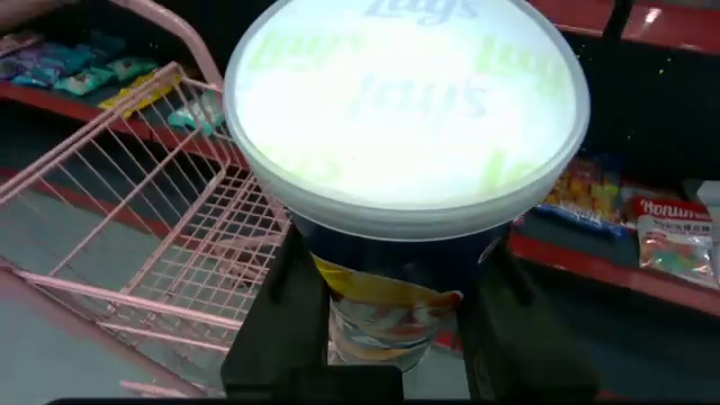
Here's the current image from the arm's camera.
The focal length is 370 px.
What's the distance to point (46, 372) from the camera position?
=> 39.7 inches
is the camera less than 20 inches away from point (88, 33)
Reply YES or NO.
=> NO
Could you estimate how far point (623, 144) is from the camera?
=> 31.3 inches
